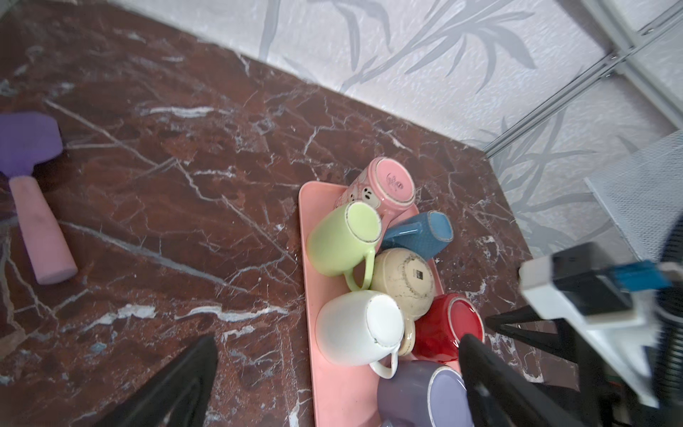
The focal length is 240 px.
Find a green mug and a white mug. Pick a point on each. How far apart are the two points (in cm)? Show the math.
Green mug: pixel (342, 241), depth ≈ 30.5 cm
White mug: pixel (359, 323), depth ≈ 25.7 cm
Offset across the image ≈ 8.0 cm
Depth offset = 30.5 − 25.7 = 4.8 cm
Straight-line distance = √(offset across the image² + depth offset²) = √(8.0² + 4.8²) = 9.3 cm
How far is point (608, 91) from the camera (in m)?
0.633
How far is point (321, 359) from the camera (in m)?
0.313
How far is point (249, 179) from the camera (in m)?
0.379
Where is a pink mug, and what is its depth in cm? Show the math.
Location: (382, 185)
Opposite edges: (357, 177), (400, 214)
Size in pixels = √((400 − 357)² + (214 − 177)²) = 57 px
True size ≈ 8.1 cm
Depth = focal length × true size / size in pixels = 240 × 8.1 / 57 = 34.1 cm
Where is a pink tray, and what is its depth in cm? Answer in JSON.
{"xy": [345, 387], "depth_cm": 31.0}
